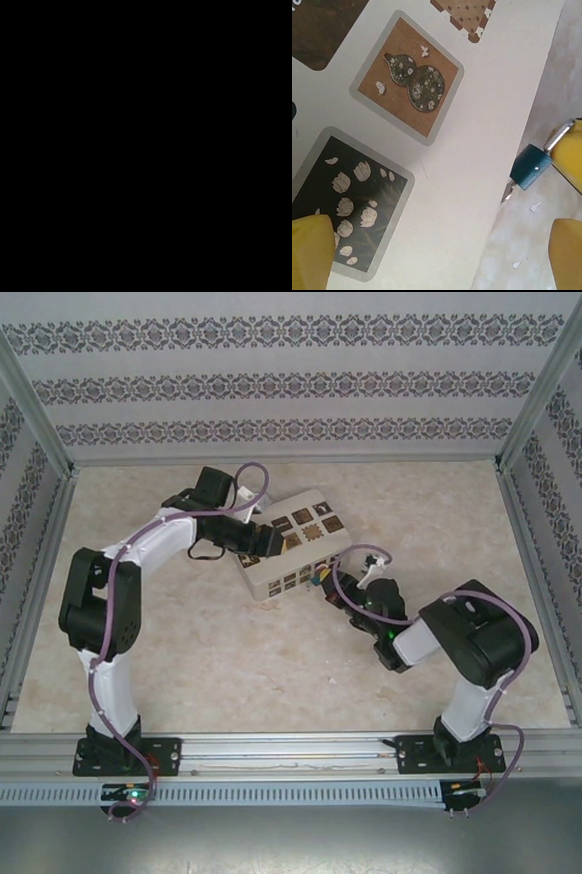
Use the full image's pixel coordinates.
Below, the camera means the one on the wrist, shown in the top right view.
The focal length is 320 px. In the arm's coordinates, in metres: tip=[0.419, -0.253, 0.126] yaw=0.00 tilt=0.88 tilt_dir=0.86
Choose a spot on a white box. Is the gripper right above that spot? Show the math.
White box: pixel (509, 75)
Where the gripper would land: (399, 223)
Error right in the picture ≈ 0.057 m
Error up in the picture ≈ 0.064 m
Picture right, in the arm's axes = (cos(yaw), sin(yaw)) = (cos(0.00), sin(0.00)) = (1.000, 0.000)
Picture up, in the arm's axes = (-sin(yaw), cos(yaw)) = (0.000, 1.000)
Move = error right · picture right + error up · picture up = 0.057 · (1.000, 0.000) + 0.064 · (0.000, 1.000) = (0.057, 0.064) m
Goal = tip + move = (0.419, -0.253) + (0.057, 0.064) = (0.476, -0.189) m
Length of the move = √(0.057² + 0.064²) = 0.086 m
Lined up (within 0.02 m)? 0.086 ≥ 0.02, so no
